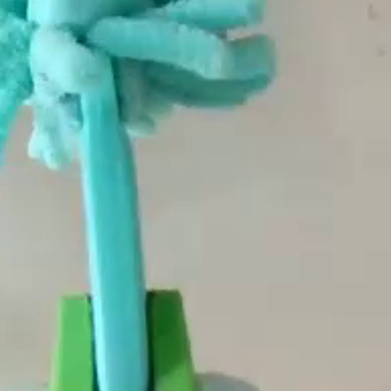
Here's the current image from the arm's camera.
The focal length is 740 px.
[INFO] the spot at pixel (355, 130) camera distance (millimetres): 441
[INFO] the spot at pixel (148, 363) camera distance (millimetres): 128
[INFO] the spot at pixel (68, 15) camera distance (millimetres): 134
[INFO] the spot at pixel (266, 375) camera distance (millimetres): 522
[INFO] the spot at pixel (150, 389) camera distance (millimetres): 125
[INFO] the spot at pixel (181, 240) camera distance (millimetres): 570
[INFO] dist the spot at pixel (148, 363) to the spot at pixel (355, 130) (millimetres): 338
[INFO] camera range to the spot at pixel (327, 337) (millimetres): 478
